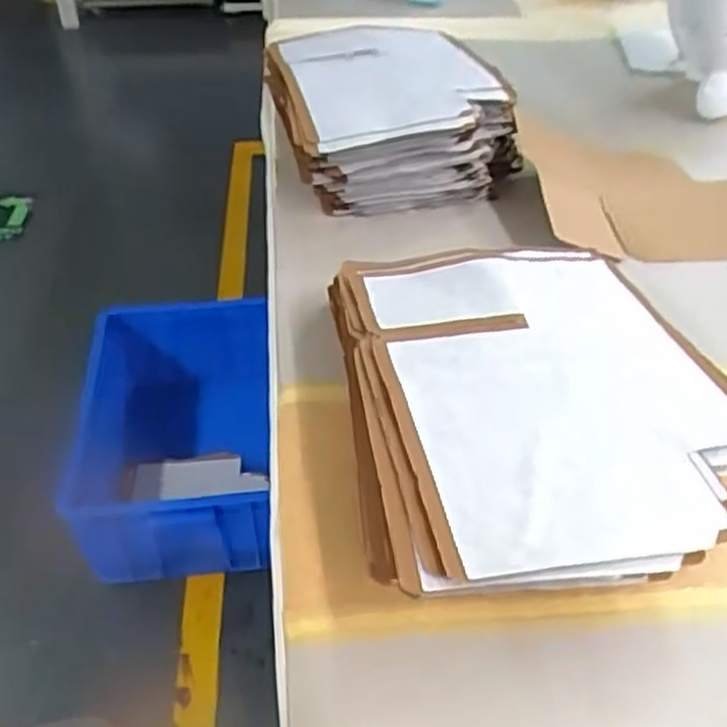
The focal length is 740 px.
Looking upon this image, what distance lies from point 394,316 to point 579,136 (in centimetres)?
43.8

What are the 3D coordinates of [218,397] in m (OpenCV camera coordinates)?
(-0.301, 0.071, 1.536)

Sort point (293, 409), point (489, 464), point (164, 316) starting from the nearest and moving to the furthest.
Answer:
point (489, 464), point (293, 409), point (164, 316)

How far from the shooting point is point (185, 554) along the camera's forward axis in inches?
45.67

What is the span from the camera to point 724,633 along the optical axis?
0.366m

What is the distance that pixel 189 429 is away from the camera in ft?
5.130

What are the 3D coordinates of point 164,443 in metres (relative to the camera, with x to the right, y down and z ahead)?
(-0.423, 0.171, 1.572)

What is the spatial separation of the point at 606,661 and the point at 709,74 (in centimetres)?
68.2

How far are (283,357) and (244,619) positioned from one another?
27.60 inches

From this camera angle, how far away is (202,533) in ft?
3.699

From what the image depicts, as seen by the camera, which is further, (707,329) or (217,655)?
(217,655)

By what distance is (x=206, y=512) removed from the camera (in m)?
1.099

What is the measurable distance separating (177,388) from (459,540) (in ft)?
4.134

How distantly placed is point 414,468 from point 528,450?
0.061 metres

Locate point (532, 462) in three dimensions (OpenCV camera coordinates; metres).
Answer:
(0.087, 0.051, 0.386)

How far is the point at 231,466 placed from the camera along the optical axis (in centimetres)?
131.4

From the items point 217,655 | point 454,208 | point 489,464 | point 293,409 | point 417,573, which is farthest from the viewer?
point 217,655

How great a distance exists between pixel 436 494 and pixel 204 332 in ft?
3.808

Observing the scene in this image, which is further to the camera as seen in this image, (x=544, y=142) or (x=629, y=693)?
(x=544, y=142)

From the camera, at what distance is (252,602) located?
1.129 metres

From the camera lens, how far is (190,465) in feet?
4.313

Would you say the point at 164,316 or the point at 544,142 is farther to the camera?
the point at 164,316

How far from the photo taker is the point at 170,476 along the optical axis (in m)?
1.308
